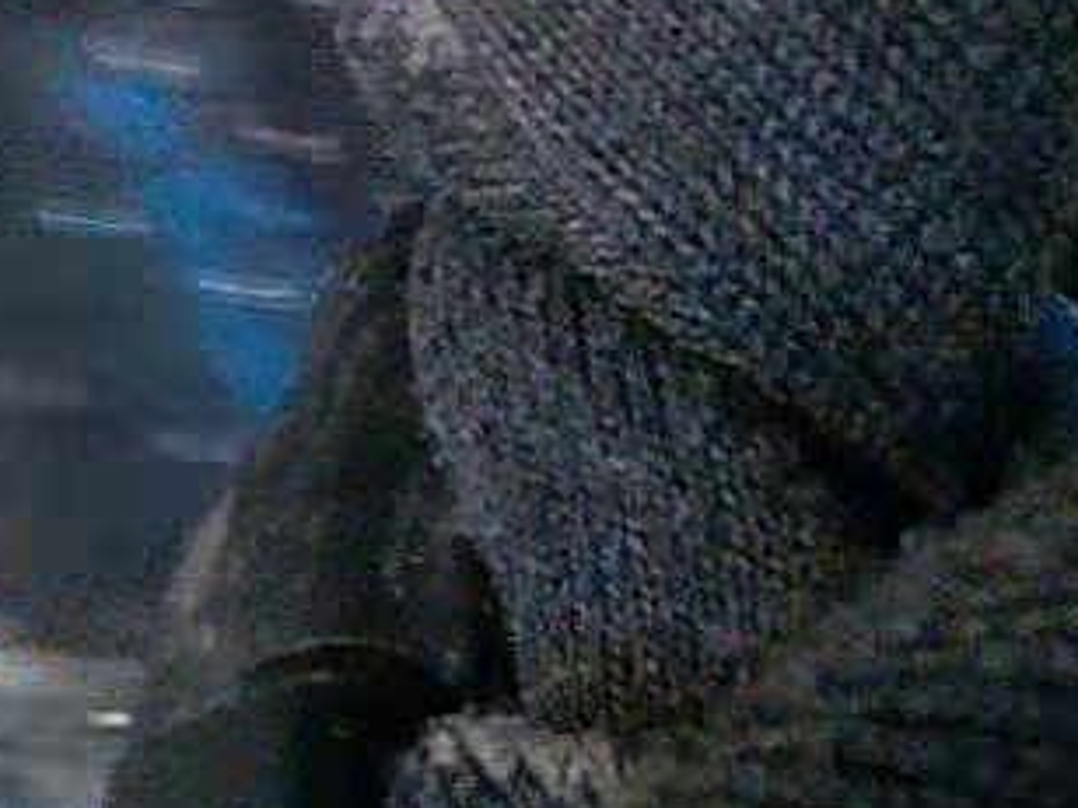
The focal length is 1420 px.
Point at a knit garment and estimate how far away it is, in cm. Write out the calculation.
Position in the image: (659, 522)
Edges: (411, 315), (757, 661)
Apparent size = √((757 − 411)² + (661 − 315)²) = 489 px
Actual size ≈ 2.1 cm
Depth = focal length × actual size / apparent size = 1420 × 2.1 / 489 = 6.1 cm
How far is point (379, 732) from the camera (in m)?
0.06
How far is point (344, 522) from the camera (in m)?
0.06
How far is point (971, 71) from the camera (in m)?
0.06
